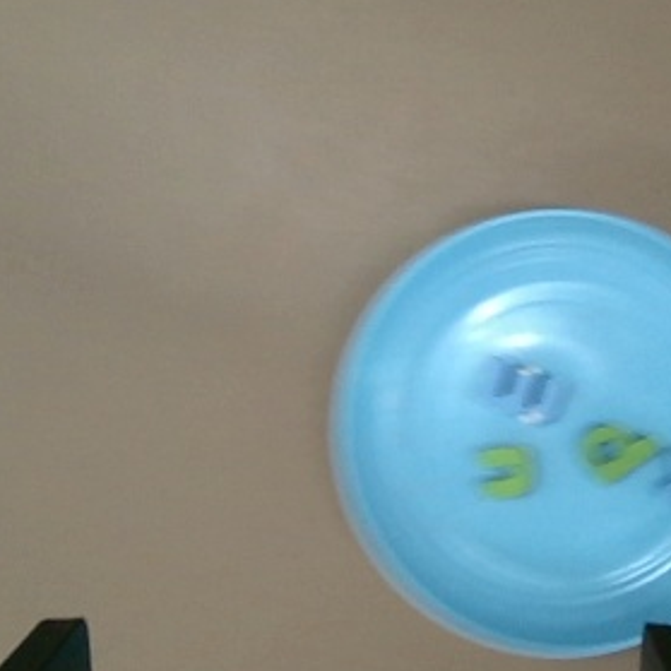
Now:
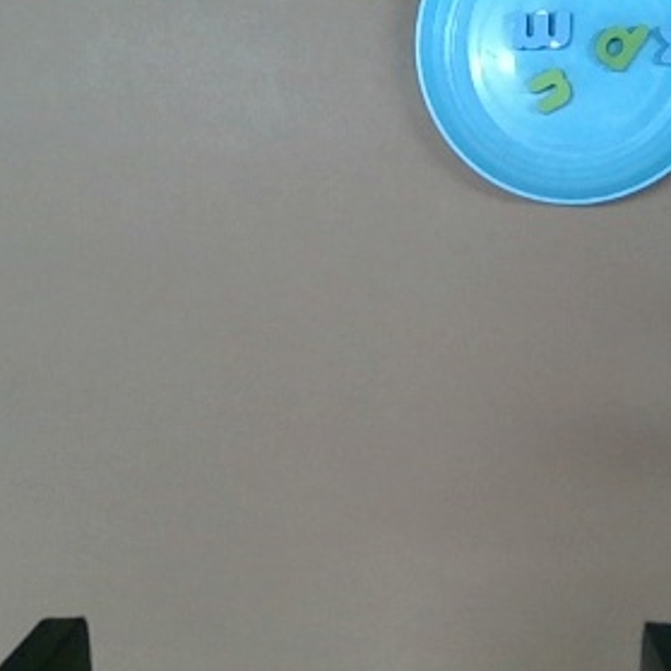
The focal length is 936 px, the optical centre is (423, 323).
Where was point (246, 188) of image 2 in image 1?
[98, 437]
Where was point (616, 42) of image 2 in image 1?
[614, 444]
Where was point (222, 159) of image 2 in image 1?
[83, 391]
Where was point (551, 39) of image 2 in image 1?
[533, 408]
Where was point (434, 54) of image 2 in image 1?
[374, 373]
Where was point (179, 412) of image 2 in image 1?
out of view
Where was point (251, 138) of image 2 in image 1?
[126, 379]
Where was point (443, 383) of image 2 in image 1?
out of view
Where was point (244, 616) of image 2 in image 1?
out of view
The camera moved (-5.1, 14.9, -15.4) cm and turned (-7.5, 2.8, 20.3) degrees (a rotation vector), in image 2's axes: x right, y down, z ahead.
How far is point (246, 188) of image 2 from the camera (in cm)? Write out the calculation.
In image 1: (98, 437)
Lens distortion: small
Without the rotation = (98, 437) rotated by (7.5, -2.8, -20.3) degrees = (91, 431)
Disparity in y = 431 - 188 = 243 px
Pixels from centre = 431 - 323 = 108 px
Depth = (focal length * move down - pixels from centre * move ahead) / disparity = (936 * 14.9 - 108 * (-15.4)) / 243 = (13946.4 - (-1663.2)) / 243 = 15609.6 / 243 = 64.2 cm
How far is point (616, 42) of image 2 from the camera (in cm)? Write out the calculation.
In image 1: (614, 444)
Lens distortion: small
Without the rotation = (614, 444) rotated by (7.5, -2.8, -20.3) degrees = (575, 258)
Disparity in y = 258 - 42 = 216 px
Pixels from centre = 258 - 323 = -65 px
Depth = (focal length * move down - pixels from centre * move ahead) / disparity = (936 * 14.9 - (-65) * (-15.4)) / 216 = (13946.4 - 1001) / 216 = 12945.4 / 216 = 59.9 cm
